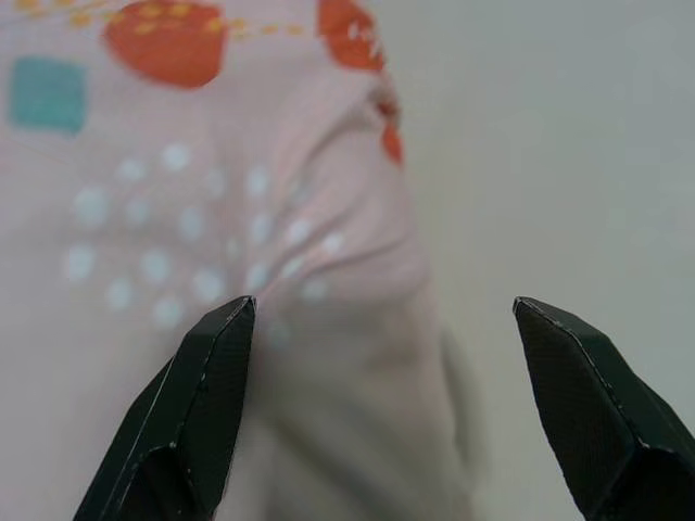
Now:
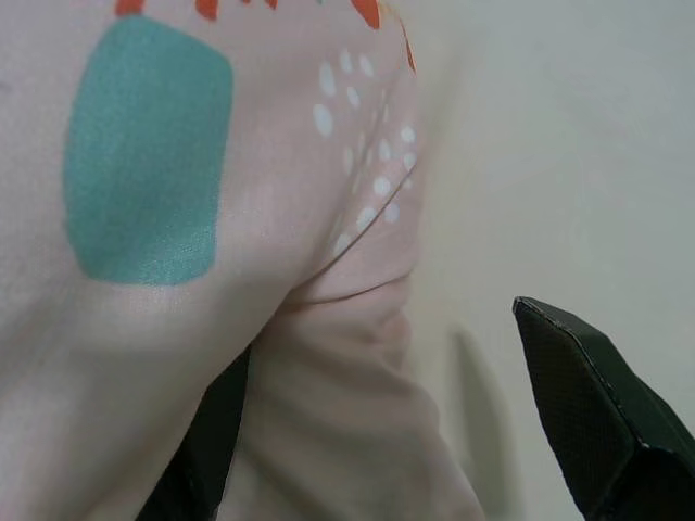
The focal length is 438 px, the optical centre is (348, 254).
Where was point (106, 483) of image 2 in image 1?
out of view
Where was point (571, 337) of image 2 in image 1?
on the gripper
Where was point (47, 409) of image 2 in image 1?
out of view
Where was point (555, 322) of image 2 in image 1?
on the gripper
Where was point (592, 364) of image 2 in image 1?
on the gripper
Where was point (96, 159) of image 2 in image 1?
out of view
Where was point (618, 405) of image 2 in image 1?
on the gripper
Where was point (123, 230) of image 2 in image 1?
out of view
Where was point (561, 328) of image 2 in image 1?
on the gripper
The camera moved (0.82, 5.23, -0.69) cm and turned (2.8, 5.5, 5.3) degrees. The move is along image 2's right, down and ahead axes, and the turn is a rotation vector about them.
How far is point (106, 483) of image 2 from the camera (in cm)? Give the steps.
Same point in image 1: out of view, so can't triangulate
Depth ≈ 5.8 cm
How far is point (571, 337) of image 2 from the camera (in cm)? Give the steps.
Same point in image 1: it moves with the camera, so can't triangulate
Depth ≈ 8.4 cm
